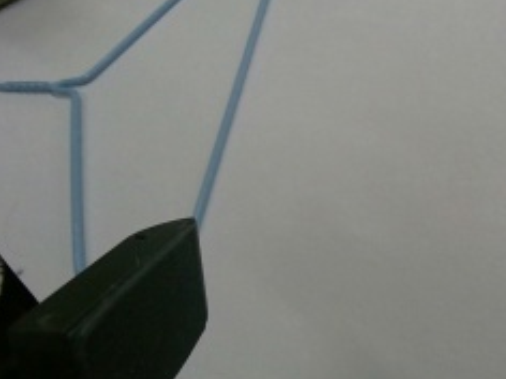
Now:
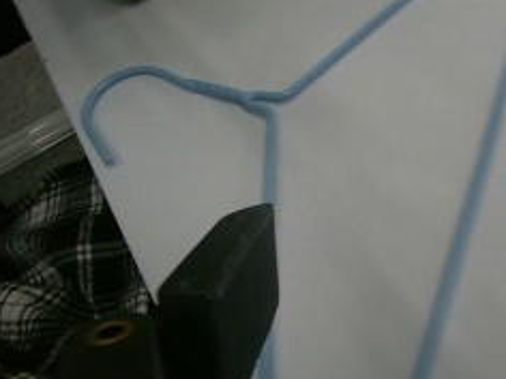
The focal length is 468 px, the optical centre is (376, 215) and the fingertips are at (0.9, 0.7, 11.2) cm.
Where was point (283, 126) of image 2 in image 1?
[87, 103]
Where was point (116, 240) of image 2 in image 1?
out of view
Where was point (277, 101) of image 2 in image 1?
[81, 84]
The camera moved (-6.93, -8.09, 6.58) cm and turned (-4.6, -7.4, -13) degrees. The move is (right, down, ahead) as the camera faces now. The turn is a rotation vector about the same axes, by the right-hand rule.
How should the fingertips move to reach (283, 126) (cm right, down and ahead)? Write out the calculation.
Match in image 1: (87, 103)
Lens distortion: small
With the camera's turn undone = (87, 103) rotated by (4.6, 7.4, 13) degrees = (192, 17)
Shift in y = 17 - 126 = -109 px
Pixels from centre = 17 - 215 = -198 px
Depth = (focal length × move down - pixels from centre × move ahead) / shift = (468 × (-8.09) - (-198) × 6.58) / (-109) = (-3786.12 - (-1302.84)) / (-109) = -2483.28 / (-109) = 22.8 cm
Right of the camera = (x - centre x) × depth / focal length = (283 - 376) × 22.8 / 468 = -4.5 cm
Down from the camera = (y - centre y) × depth / focal length = (126 - 215) × 22.8 / 468 = -4.3 cm
From the fingertips = (right, down, depth) - fingertips = (-4.5, -4.3, 22.8) - (0.9, 0.7, 11.2) = (-5.4, -5.0, 11.6) cm
Would closing now pinch that exact spot? no
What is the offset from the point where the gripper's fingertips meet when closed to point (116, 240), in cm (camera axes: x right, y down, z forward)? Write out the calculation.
Match in image 1: out of view, so can't triangulate
Depth ≈ 26.8 cm
Right of the camera = (x - centre x) × depth / focal length = (116 - 376) × 26.8 / 468 = -14.9 cm
Down from the camera = (y - centre y) × depth / focal length = (240 - 215) × 26.8 / 468 = 1.4 cm
From the fingertips = (right, down, depth) - fingertips = (-14.9, 1.4, 26.8) - (0.9, 0.7, 11.2) = (-15.8, 0.7, 15.6) cm
Would closing now pinch that exact spot? no
